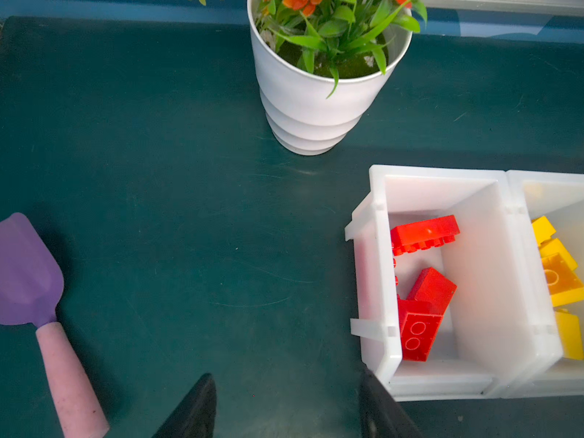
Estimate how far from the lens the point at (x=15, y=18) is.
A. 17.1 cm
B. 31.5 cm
B

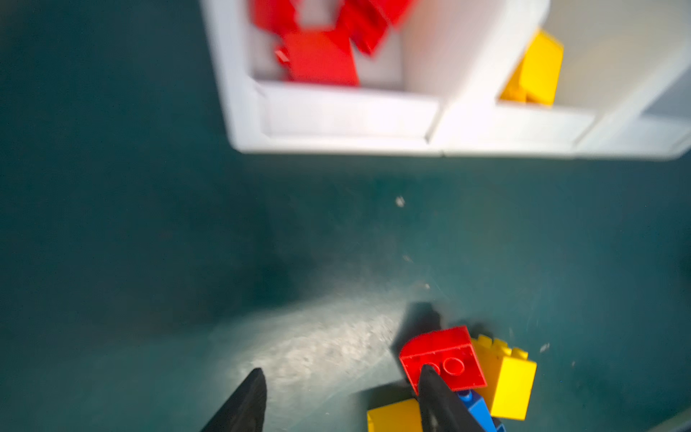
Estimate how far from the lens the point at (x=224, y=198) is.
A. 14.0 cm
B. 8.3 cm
A

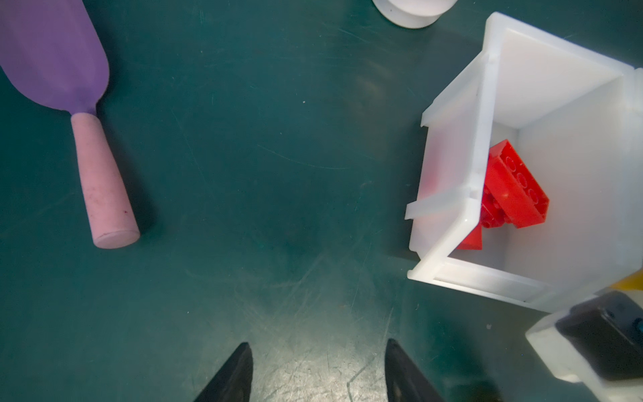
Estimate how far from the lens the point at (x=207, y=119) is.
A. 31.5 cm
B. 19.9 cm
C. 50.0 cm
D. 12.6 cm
B

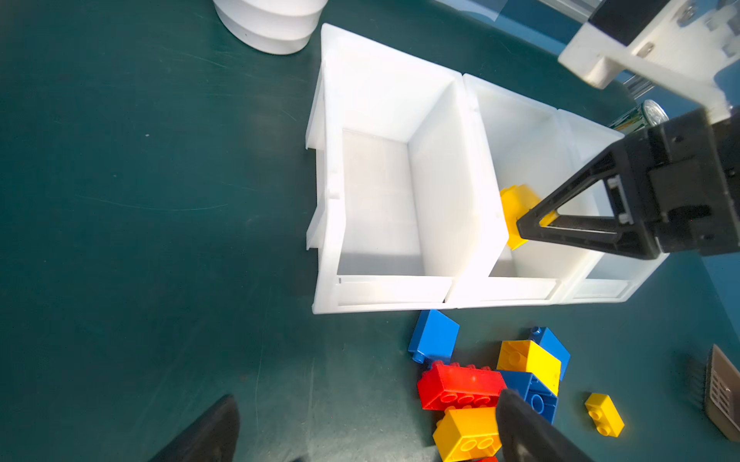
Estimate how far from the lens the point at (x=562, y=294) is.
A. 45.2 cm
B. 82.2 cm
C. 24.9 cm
C

